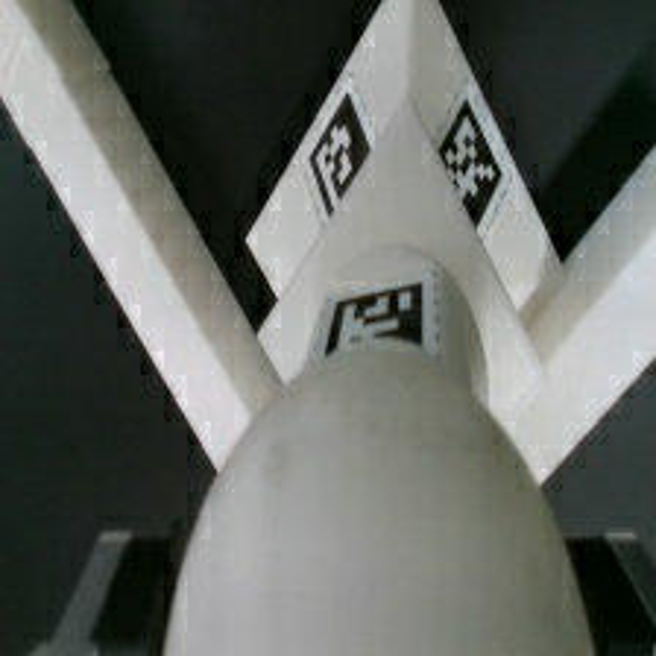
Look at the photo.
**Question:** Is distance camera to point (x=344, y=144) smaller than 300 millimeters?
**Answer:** Yes

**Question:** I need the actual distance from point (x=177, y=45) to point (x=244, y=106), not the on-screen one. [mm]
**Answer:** 29 millimeters

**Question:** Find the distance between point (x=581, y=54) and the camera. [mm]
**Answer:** 163 millimeters

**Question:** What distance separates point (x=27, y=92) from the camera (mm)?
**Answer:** 161 millimeters

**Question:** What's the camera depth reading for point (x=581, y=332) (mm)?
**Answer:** 152 millimeters

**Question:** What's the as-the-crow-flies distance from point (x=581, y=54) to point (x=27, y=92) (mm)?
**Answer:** 194 millimeters

